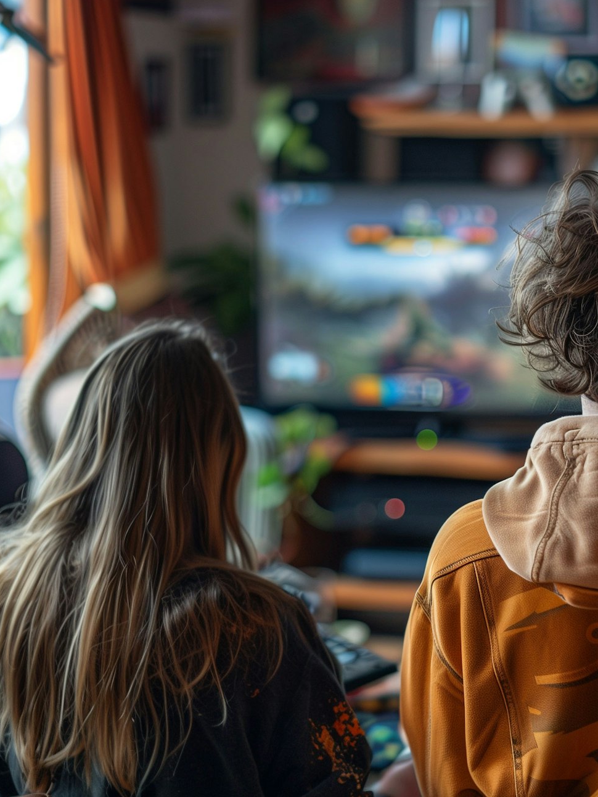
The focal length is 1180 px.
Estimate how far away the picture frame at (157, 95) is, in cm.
413.3
